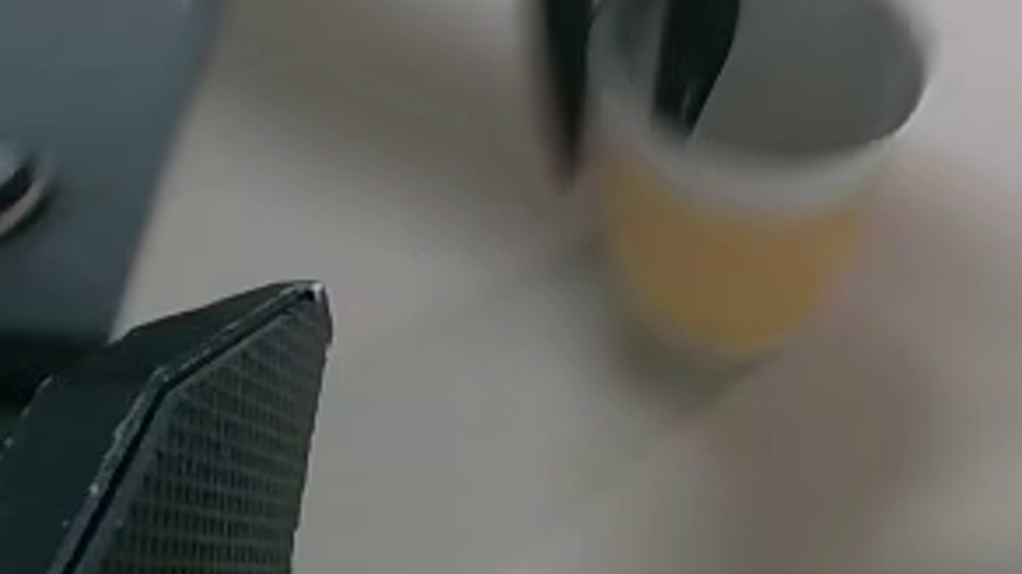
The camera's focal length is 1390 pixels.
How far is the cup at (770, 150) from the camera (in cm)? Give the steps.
Physical size ≈ 6.2 cm
Opposite edges: (596, 150), (887, 150)
Apparent size = 887 - 596 = 291 px
Distance = focal length * physical size / apparent size = 1390 * 6.2 / 291 = 29.6 cm
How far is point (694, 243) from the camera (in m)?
0.298
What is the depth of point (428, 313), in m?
0.330
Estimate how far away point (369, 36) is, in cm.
38.3
